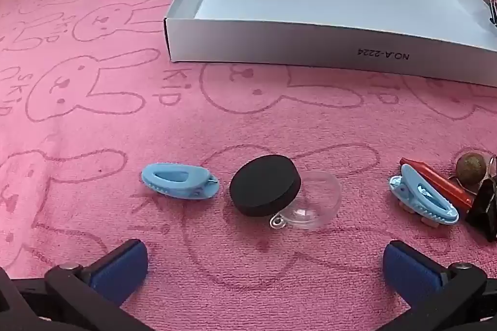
In standard pixel coordinates, does the black disc have a smaller x-coordinate than the black binder clip at (486, 207)?
Answer: yes
Does nudging the light blue clip at (179, 181) on its left side, as the camera sees it, move it farther or closer, relative to the black disc?
Answer: closer
From the viewpoint of someone standing in front of the camera but facing away from the lens, on which side, left or right, does the light blue clip at (179, 181) sit relative to the black binder clip at (486, 207)?
Answer: left
